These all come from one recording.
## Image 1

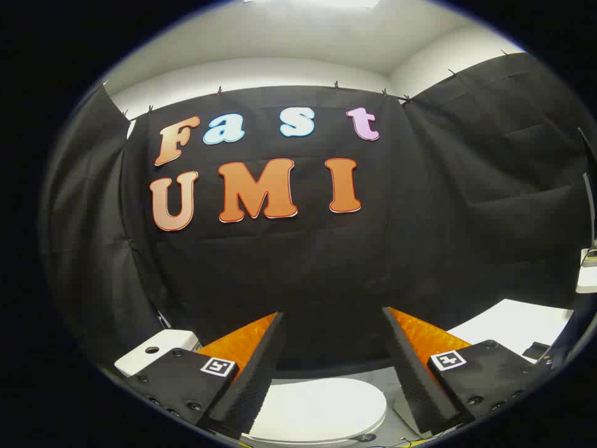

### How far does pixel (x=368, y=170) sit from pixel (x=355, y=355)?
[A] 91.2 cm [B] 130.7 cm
[B]

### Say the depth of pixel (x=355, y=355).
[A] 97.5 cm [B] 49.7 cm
[A]

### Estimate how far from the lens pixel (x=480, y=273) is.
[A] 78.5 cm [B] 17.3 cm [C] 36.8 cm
[A]

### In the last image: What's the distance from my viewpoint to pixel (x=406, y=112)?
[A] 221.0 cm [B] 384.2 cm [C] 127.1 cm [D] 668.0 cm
[C]

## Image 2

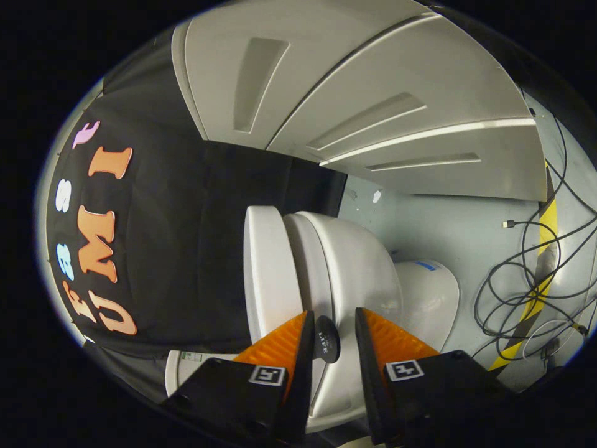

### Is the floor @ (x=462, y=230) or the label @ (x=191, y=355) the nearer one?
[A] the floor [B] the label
[A]

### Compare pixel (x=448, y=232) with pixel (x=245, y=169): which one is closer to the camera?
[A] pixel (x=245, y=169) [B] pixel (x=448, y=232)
[B]

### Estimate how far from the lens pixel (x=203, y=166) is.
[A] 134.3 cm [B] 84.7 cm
[B]

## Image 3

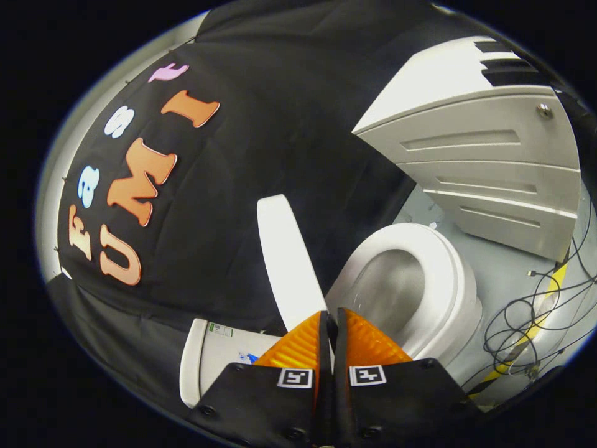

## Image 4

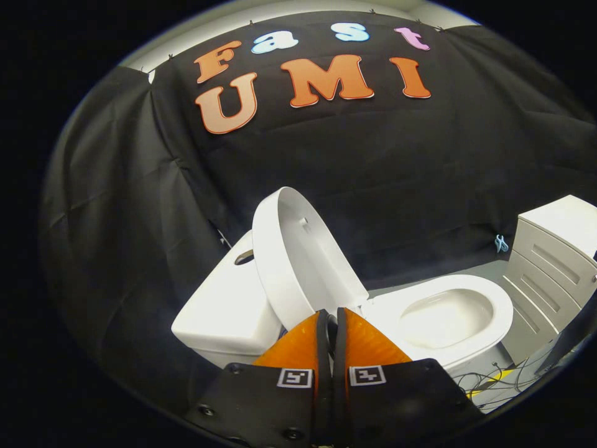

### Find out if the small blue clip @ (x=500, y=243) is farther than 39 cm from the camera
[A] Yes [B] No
[A]

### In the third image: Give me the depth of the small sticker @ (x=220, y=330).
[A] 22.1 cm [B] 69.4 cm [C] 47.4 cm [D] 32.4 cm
[C]

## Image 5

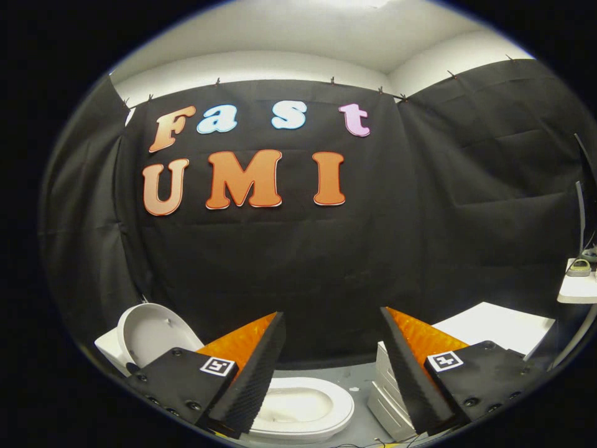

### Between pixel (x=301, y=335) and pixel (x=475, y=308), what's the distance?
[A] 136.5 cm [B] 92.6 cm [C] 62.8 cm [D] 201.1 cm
[B]

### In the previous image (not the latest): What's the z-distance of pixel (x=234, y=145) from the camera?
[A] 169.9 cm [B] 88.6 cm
[B]

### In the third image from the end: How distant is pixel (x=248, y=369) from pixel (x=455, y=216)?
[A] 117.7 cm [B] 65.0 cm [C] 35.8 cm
[B]

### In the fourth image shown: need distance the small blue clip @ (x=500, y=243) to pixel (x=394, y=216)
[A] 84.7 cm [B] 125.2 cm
[A]

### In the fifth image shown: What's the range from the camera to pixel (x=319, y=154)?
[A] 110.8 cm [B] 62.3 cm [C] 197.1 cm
[A]

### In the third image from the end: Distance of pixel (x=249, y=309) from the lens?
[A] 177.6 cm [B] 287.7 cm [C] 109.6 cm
[C]

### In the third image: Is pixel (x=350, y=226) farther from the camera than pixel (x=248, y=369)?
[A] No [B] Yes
[B]

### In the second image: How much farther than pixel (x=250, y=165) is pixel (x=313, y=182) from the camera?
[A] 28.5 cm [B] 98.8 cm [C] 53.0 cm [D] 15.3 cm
[D]

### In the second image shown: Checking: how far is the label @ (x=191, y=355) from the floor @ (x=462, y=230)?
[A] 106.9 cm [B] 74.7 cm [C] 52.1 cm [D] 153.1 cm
[D]

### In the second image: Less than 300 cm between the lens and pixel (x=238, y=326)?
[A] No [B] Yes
[B]

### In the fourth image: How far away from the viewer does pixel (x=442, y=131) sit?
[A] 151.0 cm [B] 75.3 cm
[B]

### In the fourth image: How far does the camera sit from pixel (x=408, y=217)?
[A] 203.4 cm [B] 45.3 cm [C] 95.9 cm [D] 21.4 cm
[C]

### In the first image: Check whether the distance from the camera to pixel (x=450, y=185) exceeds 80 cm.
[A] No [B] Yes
[B]

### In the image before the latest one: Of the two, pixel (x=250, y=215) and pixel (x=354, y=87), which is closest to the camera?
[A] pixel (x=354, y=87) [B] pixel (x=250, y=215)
[A]

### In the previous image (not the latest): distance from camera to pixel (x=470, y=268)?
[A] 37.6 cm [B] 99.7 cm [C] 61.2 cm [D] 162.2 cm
[B]

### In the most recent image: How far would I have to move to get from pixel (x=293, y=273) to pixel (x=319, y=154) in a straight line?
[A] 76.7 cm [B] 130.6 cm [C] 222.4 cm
[A]

